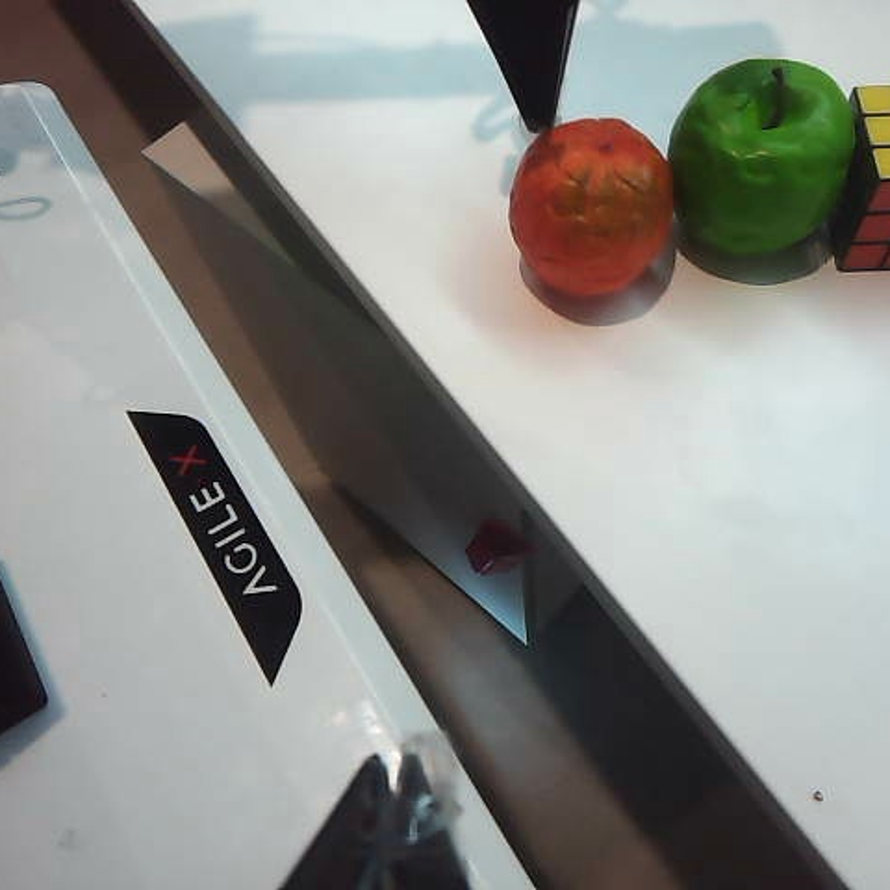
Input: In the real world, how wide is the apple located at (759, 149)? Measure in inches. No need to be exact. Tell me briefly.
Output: The apple located at (759, 149) is roughly 3 inches across.
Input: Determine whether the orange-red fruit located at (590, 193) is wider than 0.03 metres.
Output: yep
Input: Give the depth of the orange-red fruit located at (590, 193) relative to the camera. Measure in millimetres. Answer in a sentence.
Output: From the viewpoint of this photo, the orange-red fruit located at (590, 193) is 344 millimetres away.
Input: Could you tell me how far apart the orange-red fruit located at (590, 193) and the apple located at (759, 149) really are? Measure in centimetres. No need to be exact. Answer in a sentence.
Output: The 3D distance between the orange-red fruit located at (590, 193) and the apple located at (759, 149) comes to 7 centimetres.
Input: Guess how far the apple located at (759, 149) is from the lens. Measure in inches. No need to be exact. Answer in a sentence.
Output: The apple located at (759, 149) has a depth from the camera of 14 inches.
